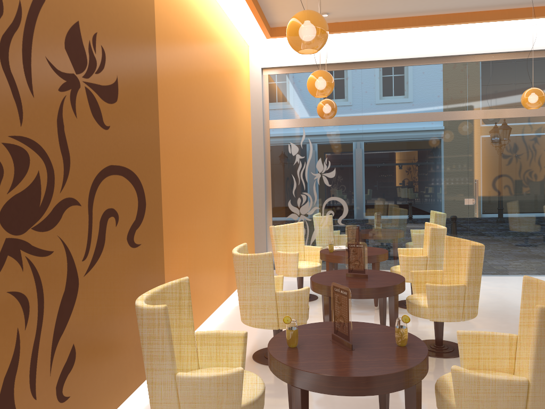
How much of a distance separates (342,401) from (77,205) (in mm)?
2255

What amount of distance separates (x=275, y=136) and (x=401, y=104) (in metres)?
2.10

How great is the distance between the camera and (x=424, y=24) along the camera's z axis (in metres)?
7.00

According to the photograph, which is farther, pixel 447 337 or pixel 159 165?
pixel 447 337

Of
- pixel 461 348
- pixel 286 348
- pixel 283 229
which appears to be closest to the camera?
pixel 286 348

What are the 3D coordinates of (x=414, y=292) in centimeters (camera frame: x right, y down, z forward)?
(140, 87, 465)

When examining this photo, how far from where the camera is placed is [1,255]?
7.00ft

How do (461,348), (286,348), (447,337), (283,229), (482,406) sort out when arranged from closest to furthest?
(482,406)
(286,348)
(461,348)
(447,337)
(283,229)

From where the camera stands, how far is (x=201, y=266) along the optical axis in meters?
5.08

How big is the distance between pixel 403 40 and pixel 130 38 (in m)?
5.26

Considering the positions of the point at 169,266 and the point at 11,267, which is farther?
the point at 169,266

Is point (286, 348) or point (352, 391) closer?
point (352, 391)

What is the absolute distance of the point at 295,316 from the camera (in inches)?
157

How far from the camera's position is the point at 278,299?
393 centimetres

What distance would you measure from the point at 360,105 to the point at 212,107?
3.06 m

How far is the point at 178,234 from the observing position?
14.4 ft

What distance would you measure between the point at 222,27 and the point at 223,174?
6.34ft

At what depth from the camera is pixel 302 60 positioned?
7.74m

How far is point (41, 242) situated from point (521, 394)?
7.90 ft

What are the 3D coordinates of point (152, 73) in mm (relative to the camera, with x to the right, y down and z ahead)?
(-983, -1074, 3864)

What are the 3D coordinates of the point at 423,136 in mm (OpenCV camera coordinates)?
(2427, -1100, 7593)

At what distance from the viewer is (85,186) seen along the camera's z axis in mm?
2833

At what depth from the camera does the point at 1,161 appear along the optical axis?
2144 millimetres
